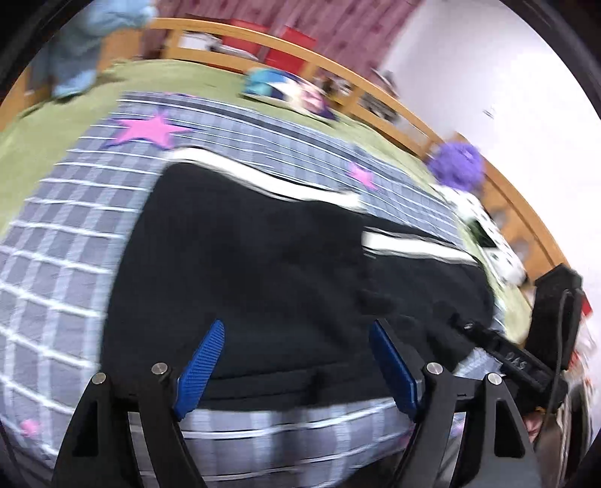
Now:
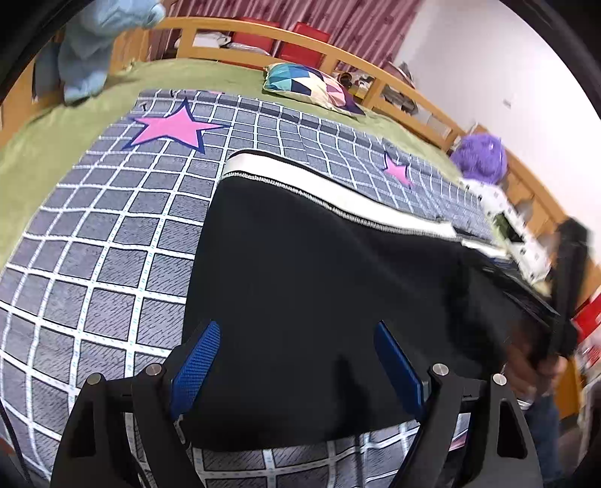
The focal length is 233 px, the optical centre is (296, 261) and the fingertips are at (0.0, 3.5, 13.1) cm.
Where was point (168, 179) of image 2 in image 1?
[140, 179]
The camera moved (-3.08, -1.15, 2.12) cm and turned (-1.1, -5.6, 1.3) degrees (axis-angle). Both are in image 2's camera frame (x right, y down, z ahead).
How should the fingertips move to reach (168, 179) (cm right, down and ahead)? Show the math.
Same point in image 1: (140, 179)
Lens distortion: too large to triangulate
Depth ~ 21.6 cm
Right of the camera ~ -14.1 cm
Down from the camera ~ -9.0 cm
From the fingertips = (right, down, depth) - fingertips = (-14.1, -9.0, 21.6) - (0.0, 3.5, 13.1) = (-14.1, -12.5, 8.5) cm
Between the fingers? no
